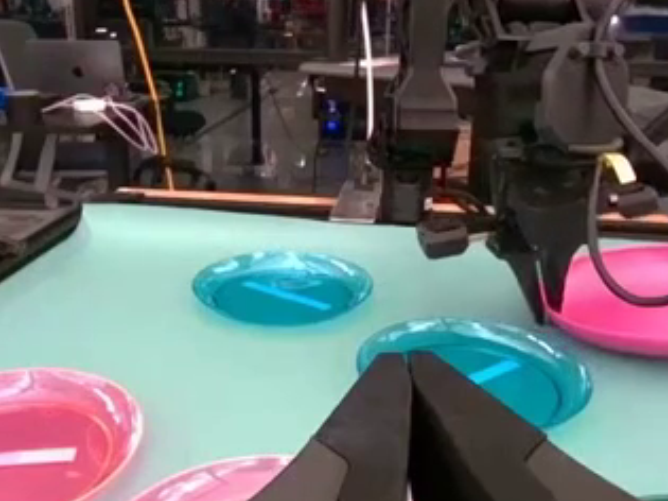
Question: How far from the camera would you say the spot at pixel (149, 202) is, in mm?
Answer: 839

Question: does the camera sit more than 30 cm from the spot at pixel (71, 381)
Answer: Yes.

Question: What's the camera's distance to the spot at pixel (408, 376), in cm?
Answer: 9.3

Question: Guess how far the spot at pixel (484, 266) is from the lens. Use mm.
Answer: 668

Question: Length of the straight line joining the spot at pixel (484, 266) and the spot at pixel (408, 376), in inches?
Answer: 23.3

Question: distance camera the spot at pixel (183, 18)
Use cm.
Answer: 357.5

